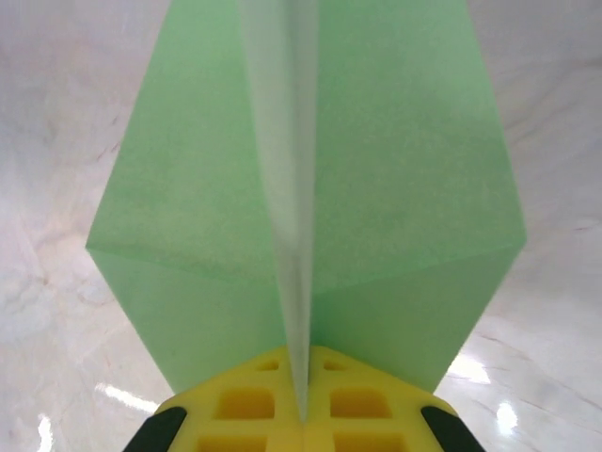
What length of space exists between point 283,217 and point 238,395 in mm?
39

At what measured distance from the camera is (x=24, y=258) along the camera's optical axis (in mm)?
182

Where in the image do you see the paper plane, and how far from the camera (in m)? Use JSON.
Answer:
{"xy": [395, 188], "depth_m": 0.087}

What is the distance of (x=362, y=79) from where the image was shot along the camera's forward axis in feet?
0.316

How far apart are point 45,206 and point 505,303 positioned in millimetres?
199

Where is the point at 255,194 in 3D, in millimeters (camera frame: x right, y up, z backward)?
(-10, 8, -89)

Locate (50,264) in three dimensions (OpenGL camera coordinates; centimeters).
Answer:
(-12.0, -1.8, -17.8)

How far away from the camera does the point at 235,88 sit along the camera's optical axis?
0.329 feet

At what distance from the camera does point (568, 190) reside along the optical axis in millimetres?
115

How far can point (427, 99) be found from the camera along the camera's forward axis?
9.6cm

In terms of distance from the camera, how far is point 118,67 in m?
0.150

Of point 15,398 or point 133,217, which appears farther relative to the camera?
point 15,398

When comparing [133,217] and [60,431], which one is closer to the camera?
[133,217]

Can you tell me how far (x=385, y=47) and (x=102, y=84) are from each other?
4.70 inches

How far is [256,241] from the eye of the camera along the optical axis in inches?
3.35

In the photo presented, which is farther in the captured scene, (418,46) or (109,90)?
(109,90)

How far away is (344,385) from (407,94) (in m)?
0.072

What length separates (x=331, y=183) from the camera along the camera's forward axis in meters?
0.089
